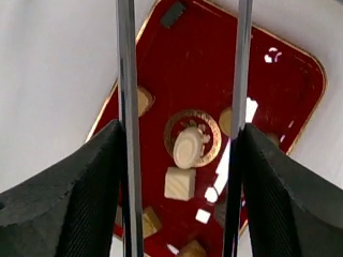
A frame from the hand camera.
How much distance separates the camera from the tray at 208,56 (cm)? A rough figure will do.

38 centimeters

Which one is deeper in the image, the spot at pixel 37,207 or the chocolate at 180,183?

The chocolate at 180,183

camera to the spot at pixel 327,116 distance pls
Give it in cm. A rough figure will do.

36 centimeters

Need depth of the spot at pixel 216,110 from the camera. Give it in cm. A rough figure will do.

39 centimeters

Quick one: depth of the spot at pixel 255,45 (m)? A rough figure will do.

0.36 meters

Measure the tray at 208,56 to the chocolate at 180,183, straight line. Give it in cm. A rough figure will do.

12 centimeters

